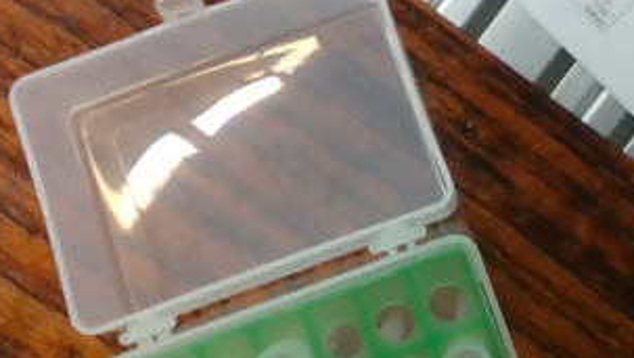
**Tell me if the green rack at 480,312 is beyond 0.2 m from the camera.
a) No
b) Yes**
b

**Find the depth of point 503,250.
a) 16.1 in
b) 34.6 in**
a

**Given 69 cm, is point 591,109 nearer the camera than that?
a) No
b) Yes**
b

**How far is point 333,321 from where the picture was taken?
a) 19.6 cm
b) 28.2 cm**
b

